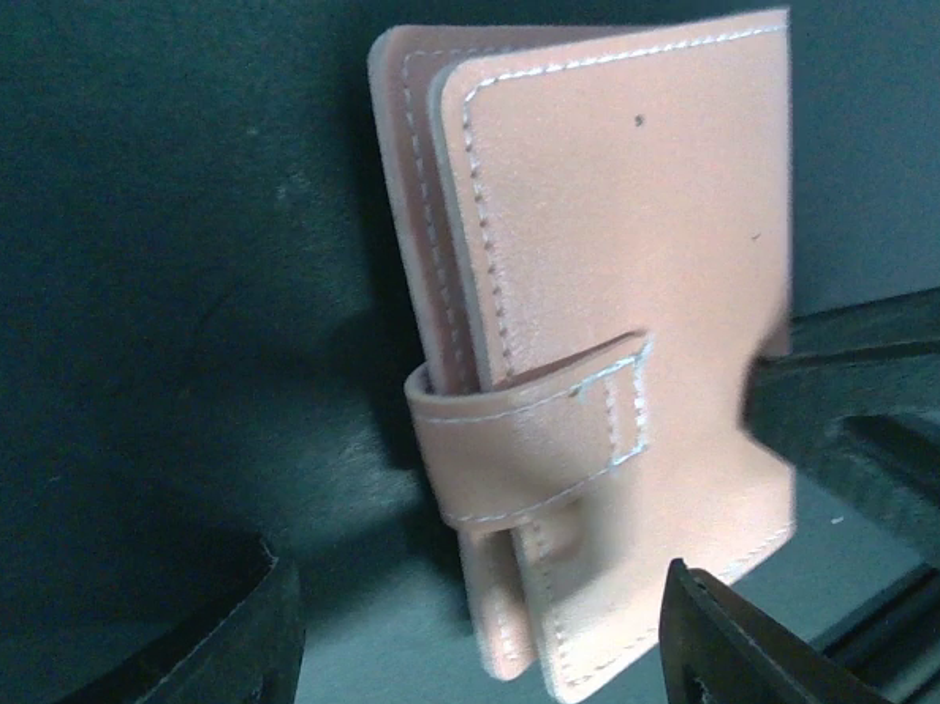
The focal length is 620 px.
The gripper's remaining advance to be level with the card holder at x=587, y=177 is 1.4 cm.
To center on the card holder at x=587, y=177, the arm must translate right.
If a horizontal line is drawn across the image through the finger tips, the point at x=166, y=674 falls below it.
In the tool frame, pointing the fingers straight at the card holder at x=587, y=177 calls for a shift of 1.4 cm right and 6.0 cm up.
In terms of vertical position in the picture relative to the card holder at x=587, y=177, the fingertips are further down.
